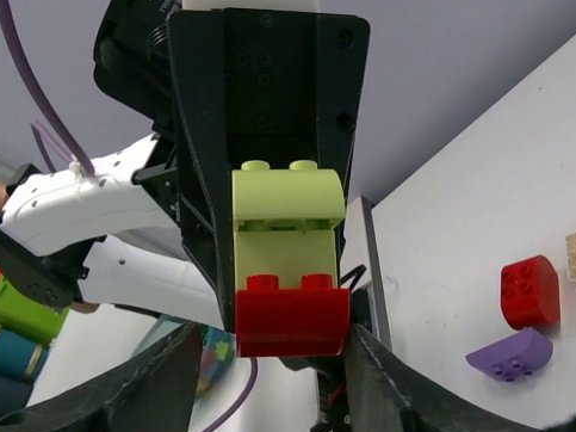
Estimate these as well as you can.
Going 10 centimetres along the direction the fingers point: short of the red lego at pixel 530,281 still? yes
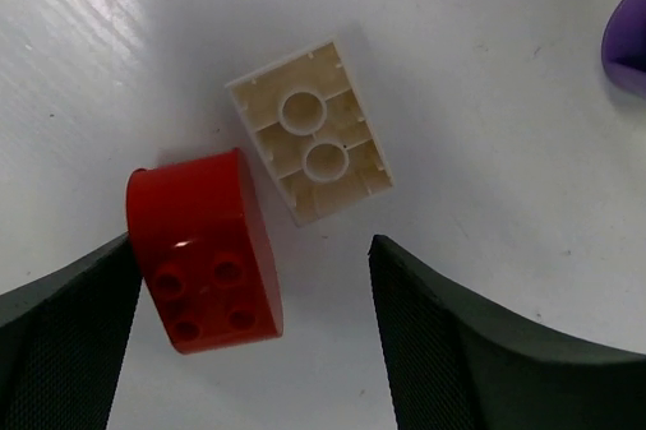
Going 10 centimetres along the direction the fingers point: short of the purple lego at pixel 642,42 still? no
